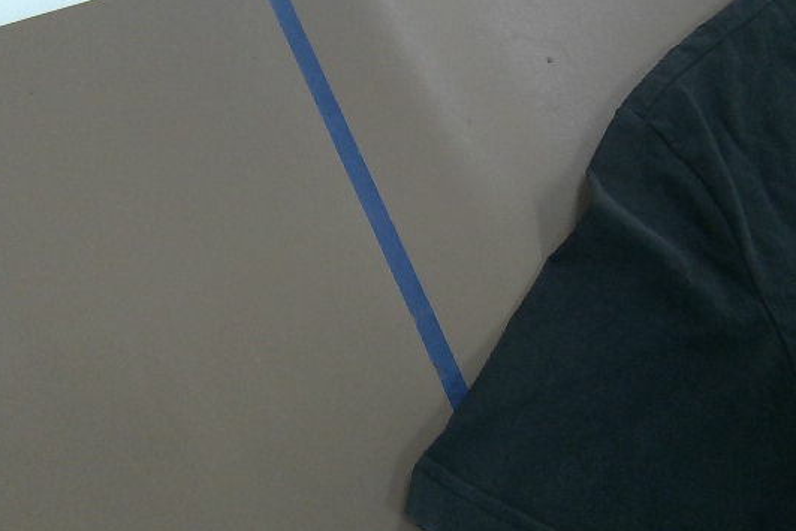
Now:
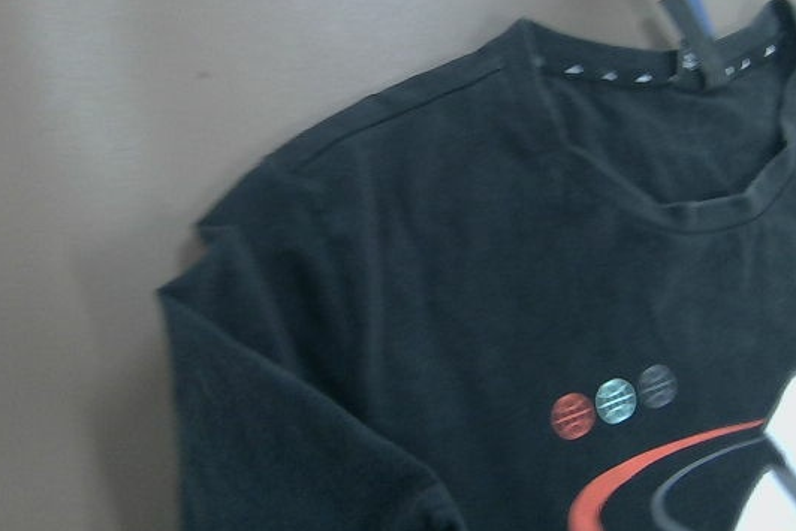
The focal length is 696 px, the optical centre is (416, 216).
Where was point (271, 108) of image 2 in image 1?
[606, 75]
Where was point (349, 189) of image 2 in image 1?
[686, 121]
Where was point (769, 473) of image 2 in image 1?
out of view
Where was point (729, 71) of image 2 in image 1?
out of view
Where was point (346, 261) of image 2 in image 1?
[702, 175]
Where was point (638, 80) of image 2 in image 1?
out of view
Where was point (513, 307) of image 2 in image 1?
out of view
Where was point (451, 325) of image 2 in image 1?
[794, 210]
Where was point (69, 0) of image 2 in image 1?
[447, 30]
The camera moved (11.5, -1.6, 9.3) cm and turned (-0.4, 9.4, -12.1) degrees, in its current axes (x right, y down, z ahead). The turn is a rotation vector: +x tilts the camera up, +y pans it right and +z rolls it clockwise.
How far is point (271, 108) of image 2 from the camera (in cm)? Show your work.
Same point in image 1: (606, 75)
Lens distortion: small
With the camera's turn undone = (606, 75) rotated by (0.4, -9.4, 12.1) degrees = (513, 105)
Parallax in x = 513 − 271 = 242 px
Pixels from centre = 513 − 416 = 97 px
Depth = (focal length × move right − pixels from centre × move ahead) / parallax = (696 × 11.5 − 97 × 9.3) / 242 = (8004 − 902.1) / 242 = 7101.9 / 242 = 29.3 cm
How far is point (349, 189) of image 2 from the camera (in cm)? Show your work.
Same point in image 1: (686, 121)
Lens distortion: small
With the camera's turn undone = (686, 121) rotated by (0.4, -9.4, 12.1) degrees = (576, 165)
Parallax in x = 576 − 349 = 227 px
Pixels from centre = 576 − 416 = 160 px
Depth = (focal length × move right − pixels from centre × move ahead) / parallax = (696 × 11.5 − 160 × 9.3) / 227 = (8004 − 1488) / 227 = 6516 / 227 = 28.7 cm
